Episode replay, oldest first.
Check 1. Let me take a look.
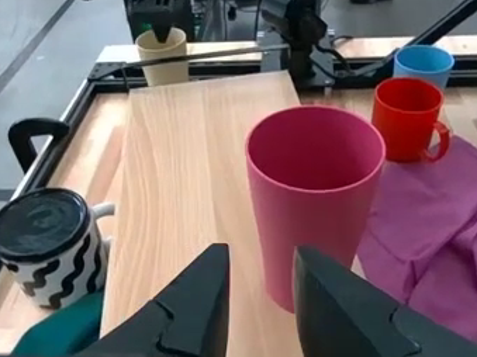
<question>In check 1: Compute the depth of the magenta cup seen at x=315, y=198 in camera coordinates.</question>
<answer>8.9 in</answer>
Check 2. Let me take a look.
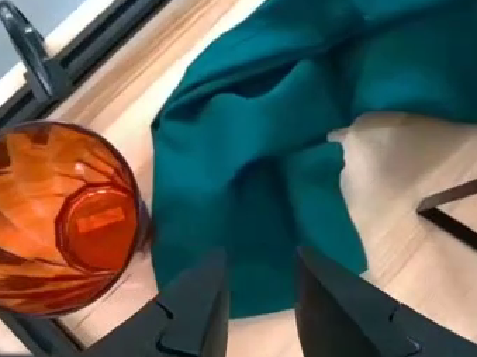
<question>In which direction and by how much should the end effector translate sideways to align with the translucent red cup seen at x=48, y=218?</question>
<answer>left 4.9 in</answer>
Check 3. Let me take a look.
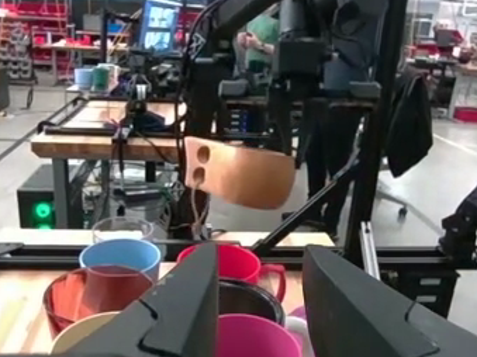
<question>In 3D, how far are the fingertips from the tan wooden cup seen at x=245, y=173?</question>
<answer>16.0 in</answer>
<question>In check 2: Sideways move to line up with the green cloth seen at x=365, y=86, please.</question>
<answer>right 3.0 in</answer>
